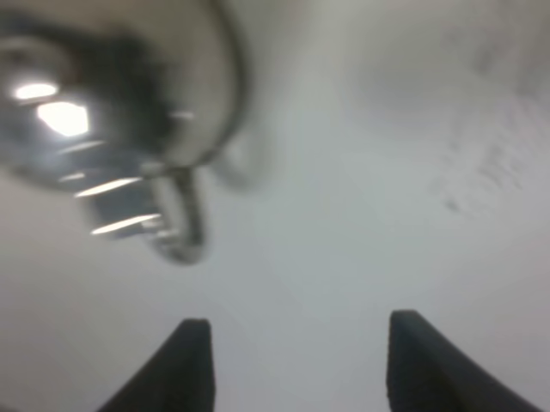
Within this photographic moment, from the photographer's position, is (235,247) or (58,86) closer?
(58,86)

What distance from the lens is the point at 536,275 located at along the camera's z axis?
0.836 ft

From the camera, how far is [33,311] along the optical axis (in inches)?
10.69

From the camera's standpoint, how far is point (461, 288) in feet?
0.848

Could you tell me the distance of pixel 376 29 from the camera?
8.93 inches

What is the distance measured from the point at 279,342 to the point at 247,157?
98mm

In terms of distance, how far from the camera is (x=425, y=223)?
250 millimetres

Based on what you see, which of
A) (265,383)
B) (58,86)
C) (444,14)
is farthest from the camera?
(265,383)

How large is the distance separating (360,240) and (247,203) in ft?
0.190

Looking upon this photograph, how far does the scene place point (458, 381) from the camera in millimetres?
92

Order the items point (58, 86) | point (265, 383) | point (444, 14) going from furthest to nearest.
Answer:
point (265, 383) > point (444, 14) > point (58, 86)

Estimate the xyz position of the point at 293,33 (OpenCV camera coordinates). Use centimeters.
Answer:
(0.7, -7.5, 22.9)

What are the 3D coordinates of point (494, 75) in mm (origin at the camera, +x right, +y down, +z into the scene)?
(95, -58, 230)

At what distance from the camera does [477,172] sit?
24.3 cm

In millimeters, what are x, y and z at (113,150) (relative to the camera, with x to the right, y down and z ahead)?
(-48, -16, 152)

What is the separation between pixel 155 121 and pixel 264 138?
0.094 metres

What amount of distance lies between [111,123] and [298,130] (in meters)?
0.108

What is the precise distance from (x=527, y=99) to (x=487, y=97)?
0.017m

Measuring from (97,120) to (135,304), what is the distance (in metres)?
0.142

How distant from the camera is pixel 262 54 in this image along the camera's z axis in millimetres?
231

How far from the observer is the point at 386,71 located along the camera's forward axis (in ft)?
0.760

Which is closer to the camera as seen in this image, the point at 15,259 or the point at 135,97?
the point at 135,97

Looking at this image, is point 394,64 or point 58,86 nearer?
point 58,86
